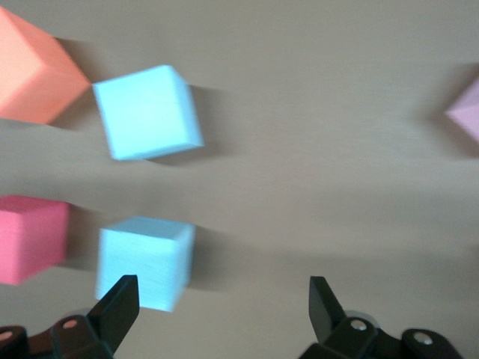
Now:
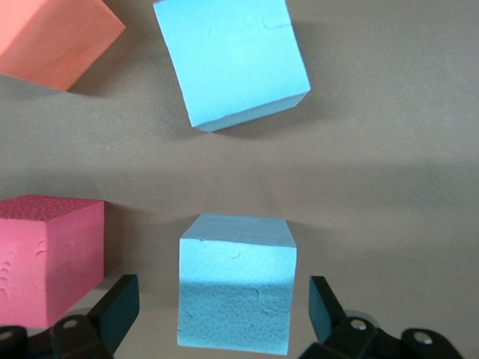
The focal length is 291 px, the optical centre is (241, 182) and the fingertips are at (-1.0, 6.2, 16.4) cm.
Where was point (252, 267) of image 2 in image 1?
[148, 251]
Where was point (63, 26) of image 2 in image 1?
[42, 89]
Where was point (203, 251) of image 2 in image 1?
[116, 238]
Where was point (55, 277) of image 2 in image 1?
[26, 253]
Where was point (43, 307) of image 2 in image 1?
[16, 271]
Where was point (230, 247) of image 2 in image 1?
[134, 236]
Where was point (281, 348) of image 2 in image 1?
[164, 306]
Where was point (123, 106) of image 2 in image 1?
[84, 137]
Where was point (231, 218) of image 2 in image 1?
[153, 220]
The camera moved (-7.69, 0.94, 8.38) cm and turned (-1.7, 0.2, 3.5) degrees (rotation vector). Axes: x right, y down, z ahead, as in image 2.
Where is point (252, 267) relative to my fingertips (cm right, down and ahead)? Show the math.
In image 1: (148, 251)
Lens distortion: small
Corrected for the turn = (148, 251) rotated by (1.7, -0.2, -3.5) degrees = (152, 248)
Parallax in x = 152 - 252 = -100 px
Pixels from centre = 152 - 241 = -89 px
Depth = (focal length × move right - pixels from centre × move ahead) / parallax = (291 × (-7.69) - (-89) × 8.38) / (-100) = (-2237.79 - (-745.82)) / (-100) = -1491.97 / (-100) = 14.9 cm
Right of the camera = (x - centre x) × depth / focal length = (252 - 241) × 14.9 / 291 = 0.6 cm
Down from the camera = (y - centre y) × depth / focal length = (267 - 182) × 14.9 / 291 = 4.4 cm
From the fingertips = (right, down, depth) - fingertips = (0.6, 4.4, 14.9) - (-1.0, 6.2, 16.4) = (1.6, -1.8, -1.5) cm
Between the fingers? no
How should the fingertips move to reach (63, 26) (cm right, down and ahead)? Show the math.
In image 1: (42, 89)
Lens distortion: small
Corrected for the turn = (42, 89) rotated by (1.7, -0.2, -3.5) degrees = (33, 92)
Parallax in y = 92 - 26 = 66 px
Pixels from centre = 92 - 182 = -90 px
Depth = (focal length × move down - pixels from centre × move ahead) / parallax = (291 × 0.94 - (-90) × 8.38) / 66 = (273.54 - (-754.2)) / 66 = 1027.74 / 66 = 15.6 cm
Right of the camera ≈ -9.7 cm
Down from the camera ≈ -8.5 cm
From the fingertips = (right, down, depth) - fingertips = (-9.7, -8.5, 15.6) - (-1.0, 6.2, 16.4) = (-8.7, -14.7, -0.8) cm
Between the fingers? no
